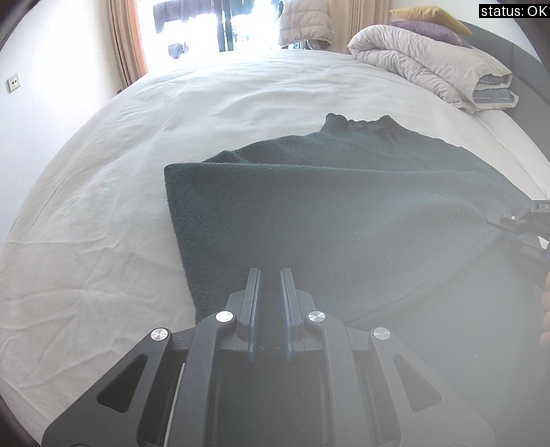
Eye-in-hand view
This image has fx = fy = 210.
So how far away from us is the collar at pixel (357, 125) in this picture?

248 millimetres

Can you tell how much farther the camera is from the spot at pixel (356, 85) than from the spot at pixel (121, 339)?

348 millimetres

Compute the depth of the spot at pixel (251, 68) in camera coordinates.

558 millimetres

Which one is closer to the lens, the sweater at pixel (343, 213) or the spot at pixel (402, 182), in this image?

the sweater at pixel (343, 213)

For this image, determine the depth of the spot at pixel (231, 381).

85 millimetres

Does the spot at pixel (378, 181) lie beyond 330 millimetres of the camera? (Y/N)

N

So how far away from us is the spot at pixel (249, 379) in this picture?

86 millimetres

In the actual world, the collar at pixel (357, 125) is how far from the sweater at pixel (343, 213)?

168 millimetres

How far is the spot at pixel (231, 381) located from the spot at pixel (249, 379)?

10 millimetres

